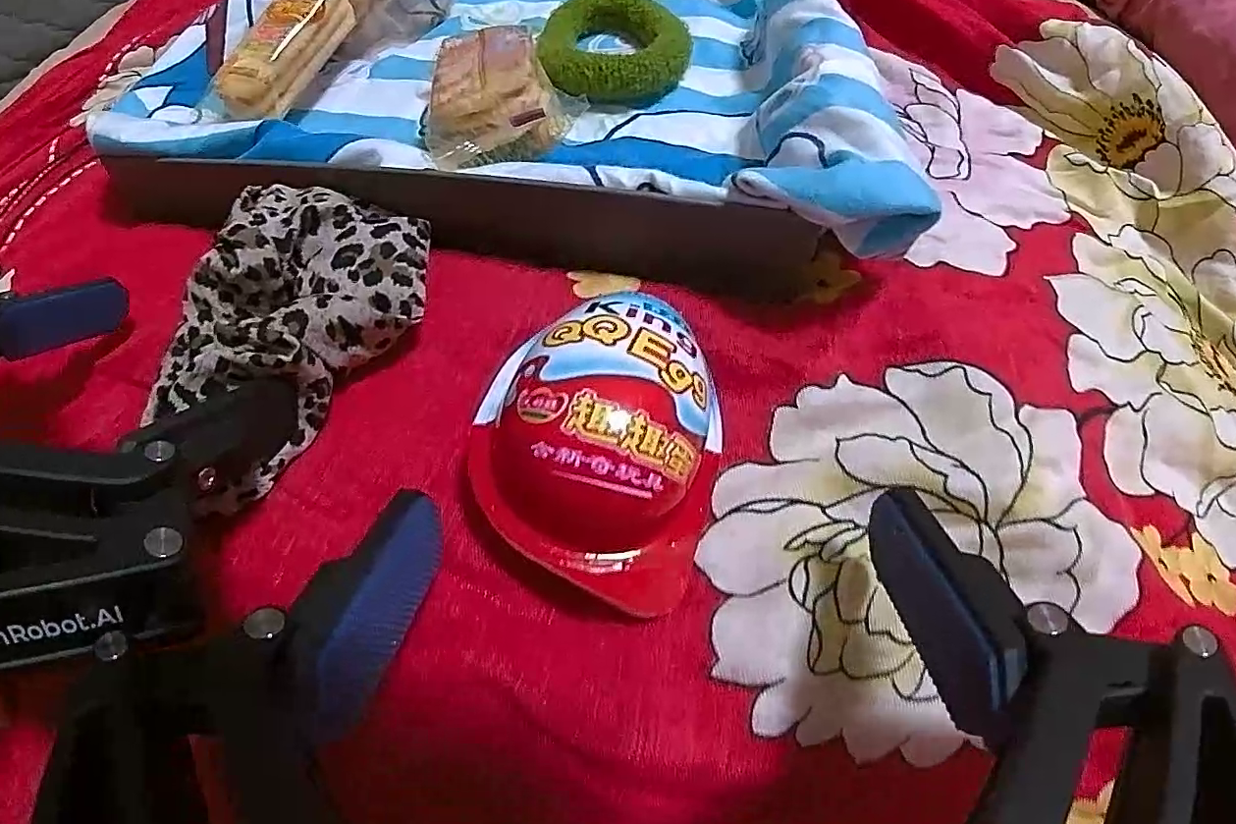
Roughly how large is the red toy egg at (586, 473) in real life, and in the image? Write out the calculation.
Actual span ≈ 6.3 cm
Edge pixels: (558, 575), (637, 292)
Span in the image = √((637 − 558)² + (575 − 292)²) = 294 px
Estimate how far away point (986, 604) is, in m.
0.07
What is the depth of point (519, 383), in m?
0.12
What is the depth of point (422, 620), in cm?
11.3
